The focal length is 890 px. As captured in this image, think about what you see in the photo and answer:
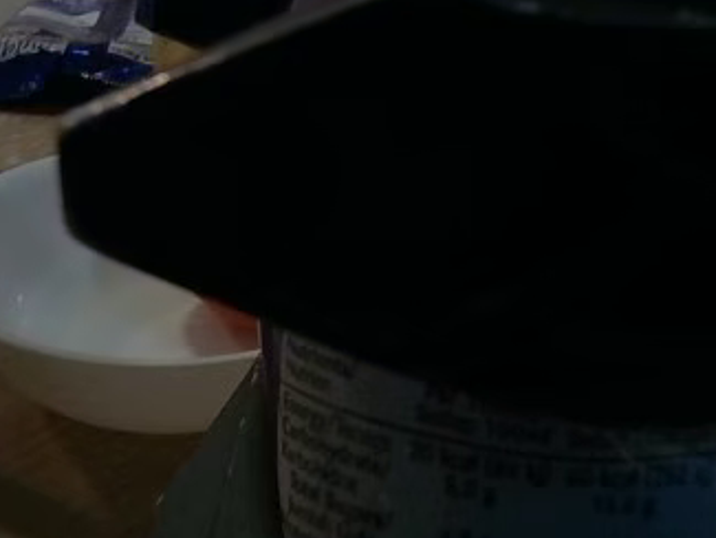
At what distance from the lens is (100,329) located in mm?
326

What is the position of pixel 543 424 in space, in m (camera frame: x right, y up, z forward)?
(0.011, -0.009, 0.053)

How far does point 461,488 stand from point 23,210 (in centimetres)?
30.5

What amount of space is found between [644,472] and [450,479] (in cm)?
1.2

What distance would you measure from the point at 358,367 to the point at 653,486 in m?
0.020

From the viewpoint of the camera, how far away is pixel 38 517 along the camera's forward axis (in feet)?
0.881

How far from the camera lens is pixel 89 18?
24.26 inches

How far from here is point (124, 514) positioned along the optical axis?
0.885ft

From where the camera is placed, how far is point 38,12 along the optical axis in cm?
63.2

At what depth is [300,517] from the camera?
0.208 ft

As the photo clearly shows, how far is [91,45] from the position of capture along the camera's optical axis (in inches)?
22.18

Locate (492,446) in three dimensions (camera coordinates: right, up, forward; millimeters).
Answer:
(8, -11, 54)

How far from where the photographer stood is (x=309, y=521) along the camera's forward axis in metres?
0.063

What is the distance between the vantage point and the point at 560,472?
54 millimetres

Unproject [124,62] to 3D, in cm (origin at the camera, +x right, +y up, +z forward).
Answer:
(-14.2, 12.7, 55.2)
